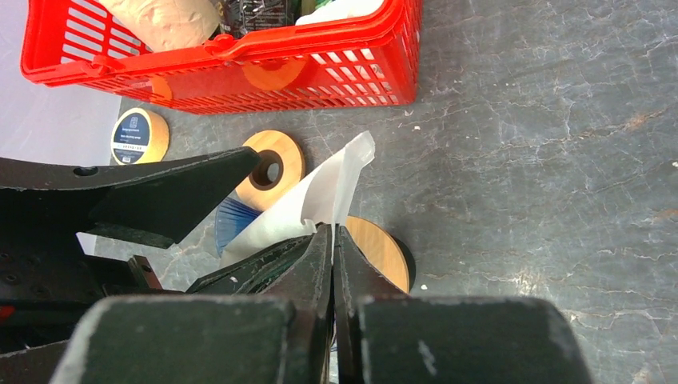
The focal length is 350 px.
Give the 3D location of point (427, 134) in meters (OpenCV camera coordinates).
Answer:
(0.116, -0.075, 0.447)

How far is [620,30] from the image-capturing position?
0.377 m

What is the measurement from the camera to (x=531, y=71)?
408 millimetres

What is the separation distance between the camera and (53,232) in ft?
0.469

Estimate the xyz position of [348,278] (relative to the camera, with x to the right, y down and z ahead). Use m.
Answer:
(0.003, 0.022, 0.088)

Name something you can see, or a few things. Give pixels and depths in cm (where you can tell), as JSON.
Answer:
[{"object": "blue ribbed cone", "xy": [234, 222], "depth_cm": 47.5}, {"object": "separate wooden ring", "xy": [272, 166]}, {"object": "tan wooden collar", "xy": [382, 252], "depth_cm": 30.7}]

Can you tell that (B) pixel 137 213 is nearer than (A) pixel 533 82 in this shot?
Yes

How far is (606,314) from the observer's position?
1.165ft

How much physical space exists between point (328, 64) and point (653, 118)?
345mm

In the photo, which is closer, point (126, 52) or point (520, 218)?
point (520, 218)

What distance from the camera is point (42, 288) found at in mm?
121

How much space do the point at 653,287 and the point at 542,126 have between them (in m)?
0.197

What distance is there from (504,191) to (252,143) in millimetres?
353

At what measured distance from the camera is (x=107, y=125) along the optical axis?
2.386 feet

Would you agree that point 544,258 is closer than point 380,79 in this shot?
No

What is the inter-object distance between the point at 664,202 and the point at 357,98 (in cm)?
34.5

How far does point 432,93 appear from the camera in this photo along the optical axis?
45.1 centimetres

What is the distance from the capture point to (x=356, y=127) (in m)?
0.486
